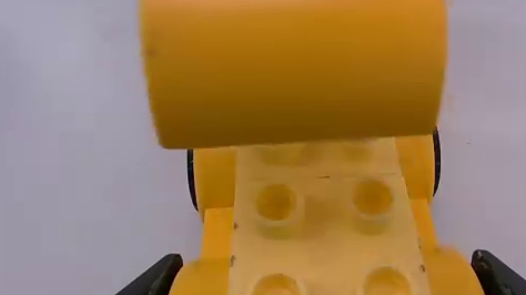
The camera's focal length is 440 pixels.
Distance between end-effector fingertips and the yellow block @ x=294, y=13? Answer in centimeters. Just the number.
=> 6.7
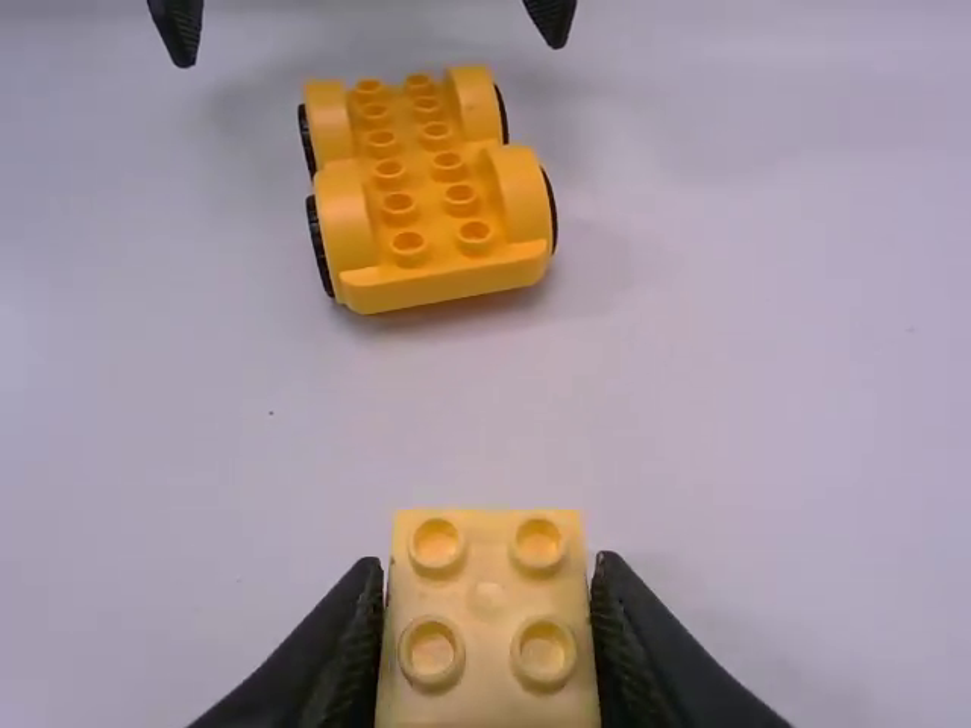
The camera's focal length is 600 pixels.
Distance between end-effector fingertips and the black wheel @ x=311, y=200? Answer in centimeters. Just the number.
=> 10.1
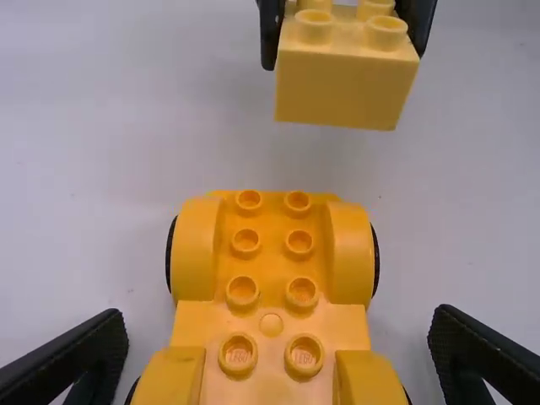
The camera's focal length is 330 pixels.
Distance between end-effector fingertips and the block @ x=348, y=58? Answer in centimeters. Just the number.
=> 7.3
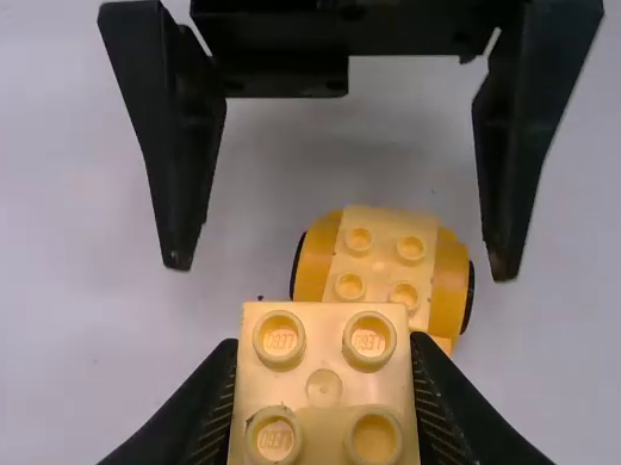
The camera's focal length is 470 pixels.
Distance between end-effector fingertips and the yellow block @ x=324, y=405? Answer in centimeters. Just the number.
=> 1.5
